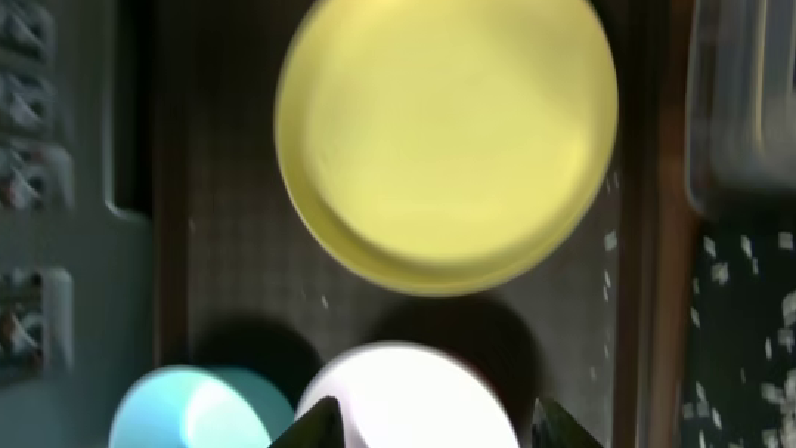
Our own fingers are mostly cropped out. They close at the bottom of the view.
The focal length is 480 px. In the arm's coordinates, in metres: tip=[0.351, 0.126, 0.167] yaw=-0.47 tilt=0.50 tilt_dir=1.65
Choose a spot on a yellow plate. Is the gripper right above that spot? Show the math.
Yellow plate: at (446, 102)
Spot straight below the gripper: (518, 324)
Offset right in the picture ≈ -0.040 m
Offset up in the picture ≈ 0.122 m
Picture right, in the arm's axes = (cos(yaw), sin(yaw)) = (cos(-0.47), sin(-0.47)) = (0.892, -0.453)
Picture up, in the arm's axes = (-sin(yaw), cos(yaw)) = (0.453, 0.892)
Move = offset right × picture right + offset up × picture up = -0.040 × (0.892, -0.453) + 0.122 × (0.453, 0.892) = (0.020, 0.127) m
New position = tip + move = (0.351, 0.126) + (0.020, 0.127) = (0.371, 0.253) m
Distance to move = √(0.020² + 0.127²) = 0.129 m
Lined up (within 0.02 m)? 0.129 ≥ 0.02, so no
